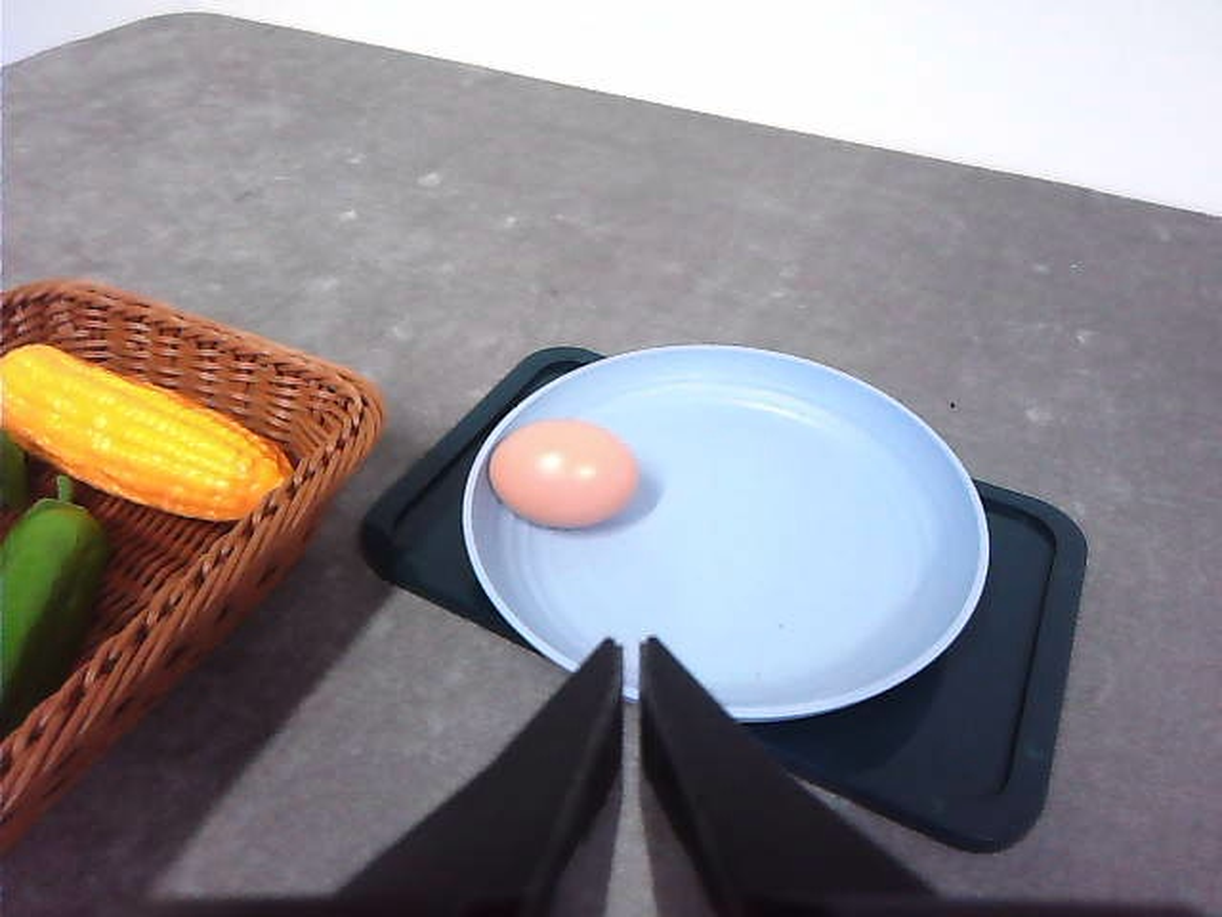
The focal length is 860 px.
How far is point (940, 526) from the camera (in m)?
0.340
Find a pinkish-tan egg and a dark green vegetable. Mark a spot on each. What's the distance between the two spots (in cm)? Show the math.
Pinkish-tan egg: pixel (562, 472), depth ≈ 32.9 cm
Dark green vegetable: pixel (41, 572), depth ≈ 28.6 cm
Offset across the image ≈ 17.1 cm
Depth offset = 32.9 - 28.6 = 4.3 cm
Straight-line distance = √(offset across the image² + depth offset²) = √(17.1² + 4.3²) = 17.6 cm
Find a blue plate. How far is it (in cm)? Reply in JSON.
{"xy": [802, 535], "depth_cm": 35.2}
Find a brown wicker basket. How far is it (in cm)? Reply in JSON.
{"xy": [289, 516], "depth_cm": 28.5}
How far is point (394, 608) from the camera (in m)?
0.331
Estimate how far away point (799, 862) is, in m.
0.070
